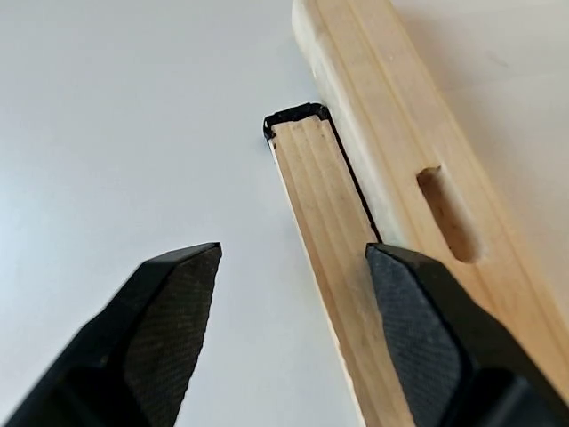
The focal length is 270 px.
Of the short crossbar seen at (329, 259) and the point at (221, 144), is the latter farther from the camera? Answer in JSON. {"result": true}
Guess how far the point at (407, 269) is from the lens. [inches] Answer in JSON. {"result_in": 2.7}
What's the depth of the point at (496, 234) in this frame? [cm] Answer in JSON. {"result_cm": 9.7}
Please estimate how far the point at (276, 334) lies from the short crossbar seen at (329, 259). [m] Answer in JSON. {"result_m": 0.040}
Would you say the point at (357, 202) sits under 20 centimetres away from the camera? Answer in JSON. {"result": true}
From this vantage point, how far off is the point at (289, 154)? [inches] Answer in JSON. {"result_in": 4.8}
